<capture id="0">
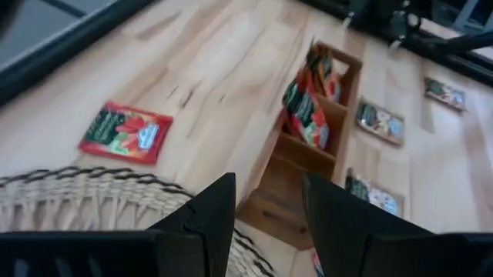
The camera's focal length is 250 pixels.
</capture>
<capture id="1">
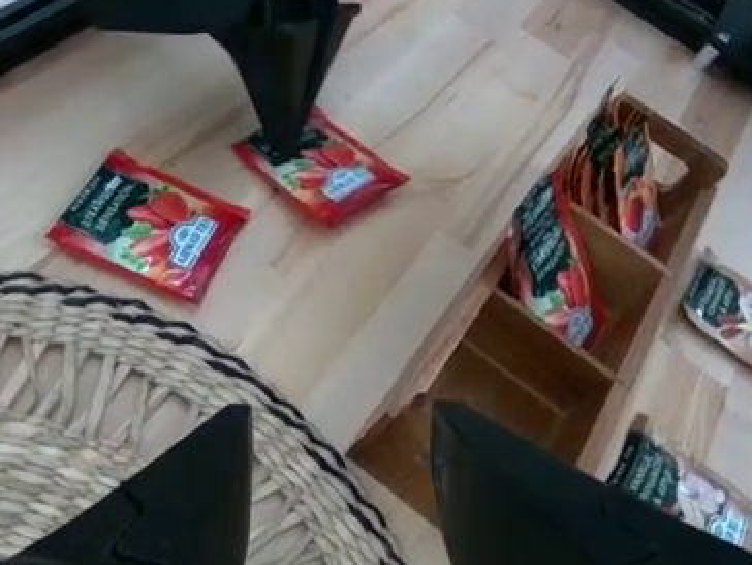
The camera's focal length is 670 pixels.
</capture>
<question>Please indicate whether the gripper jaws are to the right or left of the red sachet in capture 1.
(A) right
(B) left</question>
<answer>A</answer>
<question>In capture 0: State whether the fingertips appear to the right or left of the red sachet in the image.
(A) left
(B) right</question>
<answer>B</answer>
